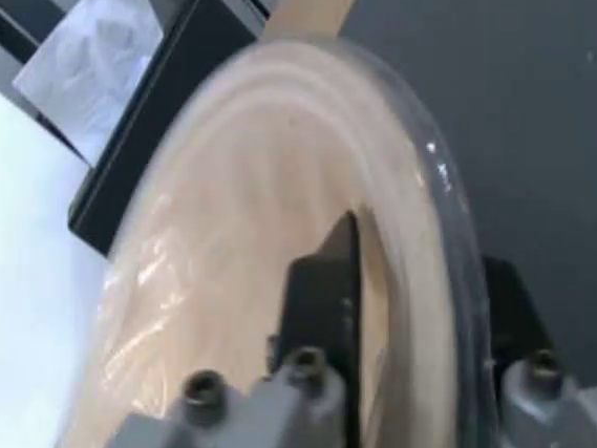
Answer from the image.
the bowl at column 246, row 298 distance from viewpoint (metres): 0.177
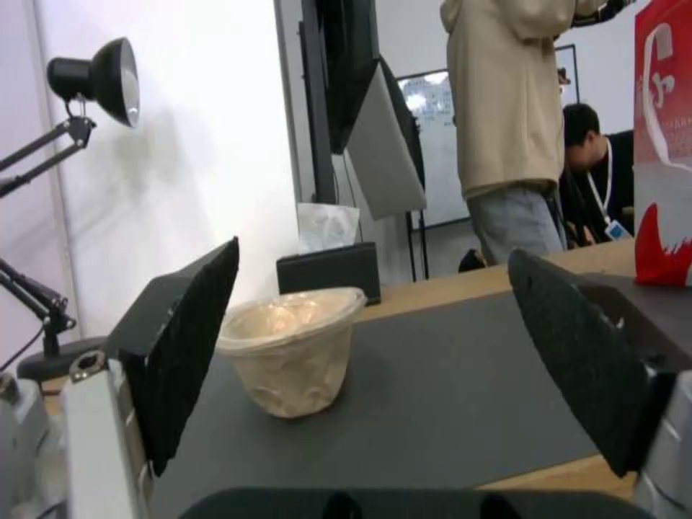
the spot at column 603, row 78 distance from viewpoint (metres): 2.985
